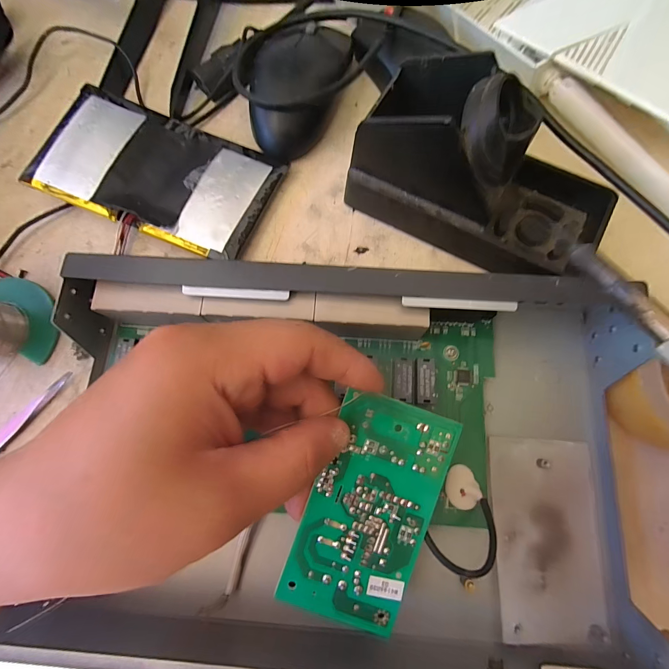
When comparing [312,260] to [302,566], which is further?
[312,260]

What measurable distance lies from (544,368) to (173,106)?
0.995 feet

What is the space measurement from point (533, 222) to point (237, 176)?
0.192m

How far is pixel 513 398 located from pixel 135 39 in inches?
14.65

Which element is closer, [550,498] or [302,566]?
[302,566]

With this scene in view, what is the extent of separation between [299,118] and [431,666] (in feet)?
1.057

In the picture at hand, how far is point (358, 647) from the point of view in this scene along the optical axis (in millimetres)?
162

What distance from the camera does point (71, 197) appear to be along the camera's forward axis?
0.217m

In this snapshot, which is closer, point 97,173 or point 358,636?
point 358,636

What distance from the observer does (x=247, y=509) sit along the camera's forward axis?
98 mm

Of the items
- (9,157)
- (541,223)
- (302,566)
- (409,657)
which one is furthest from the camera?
(9,157)

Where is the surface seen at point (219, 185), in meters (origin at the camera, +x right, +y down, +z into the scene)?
(-0.073, -0.094, 0.215)

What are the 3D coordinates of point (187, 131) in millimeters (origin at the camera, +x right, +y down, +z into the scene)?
(-102, -141, 237)

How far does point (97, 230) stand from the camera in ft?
0.736

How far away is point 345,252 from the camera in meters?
0.219

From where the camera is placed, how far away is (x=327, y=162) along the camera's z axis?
0.775ft

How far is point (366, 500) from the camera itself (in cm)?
13.6

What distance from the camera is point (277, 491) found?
0.341 feet

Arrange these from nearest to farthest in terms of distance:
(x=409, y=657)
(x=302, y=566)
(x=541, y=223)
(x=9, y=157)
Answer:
(x=302, y=566) < (x=409, y=657) < (x=541, y=223) < (x=9, y=157)

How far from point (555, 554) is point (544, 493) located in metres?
0.030

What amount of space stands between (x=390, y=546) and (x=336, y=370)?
8.0cm

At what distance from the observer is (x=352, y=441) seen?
13.8 cm

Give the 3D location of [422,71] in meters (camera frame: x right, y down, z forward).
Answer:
(0.049, -0.144, 0.186)
